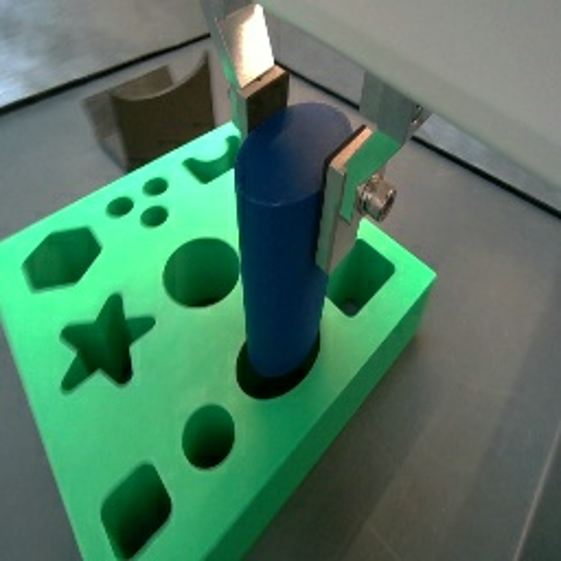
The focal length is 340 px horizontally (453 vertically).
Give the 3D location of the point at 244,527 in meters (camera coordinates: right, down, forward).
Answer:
(-0.014, 0.089, 0.165)

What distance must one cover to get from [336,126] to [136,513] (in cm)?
17.2

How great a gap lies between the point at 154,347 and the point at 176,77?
1.412 feet

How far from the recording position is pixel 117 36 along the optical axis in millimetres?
538

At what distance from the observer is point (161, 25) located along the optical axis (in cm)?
58.0

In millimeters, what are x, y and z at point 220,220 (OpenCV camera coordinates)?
(-41, -36, 262)

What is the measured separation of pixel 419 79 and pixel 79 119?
507 mm

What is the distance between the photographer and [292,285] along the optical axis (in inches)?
5.55

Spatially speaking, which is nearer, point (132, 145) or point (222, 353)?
point (222, 353)

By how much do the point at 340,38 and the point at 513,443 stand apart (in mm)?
234

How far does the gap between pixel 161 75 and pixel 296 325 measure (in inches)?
15.90

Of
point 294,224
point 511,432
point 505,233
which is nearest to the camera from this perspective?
point 294,224

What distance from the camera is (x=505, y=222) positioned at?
34.0 cm

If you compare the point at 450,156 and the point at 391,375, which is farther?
the point at 450,156

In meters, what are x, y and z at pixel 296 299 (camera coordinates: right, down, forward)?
(0.010, 0.005, 0.148)

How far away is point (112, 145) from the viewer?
0.41 meters

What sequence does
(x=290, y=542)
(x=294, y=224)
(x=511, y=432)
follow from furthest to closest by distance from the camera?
1. (x=511, y=432)
2. (x=290, y=542)
3. (x=294, y=224)

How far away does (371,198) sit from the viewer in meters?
0.10

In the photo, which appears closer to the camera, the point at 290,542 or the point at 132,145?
the point at 290,542

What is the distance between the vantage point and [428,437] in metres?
0.22

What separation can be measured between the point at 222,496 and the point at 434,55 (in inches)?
5.92

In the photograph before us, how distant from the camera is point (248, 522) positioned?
0.17 m

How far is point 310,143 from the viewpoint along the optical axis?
0.426 feet
